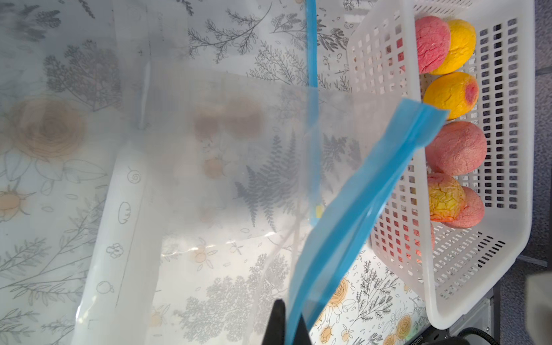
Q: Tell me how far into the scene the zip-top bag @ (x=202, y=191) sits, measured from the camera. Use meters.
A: Depth: 0.212 m.
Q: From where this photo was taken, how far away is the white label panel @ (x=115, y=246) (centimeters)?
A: Maybe 18.4 cm.
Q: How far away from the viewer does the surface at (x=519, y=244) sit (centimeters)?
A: Depth: 30.6 cm.
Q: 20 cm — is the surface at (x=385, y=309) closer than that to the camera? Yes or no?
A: No.
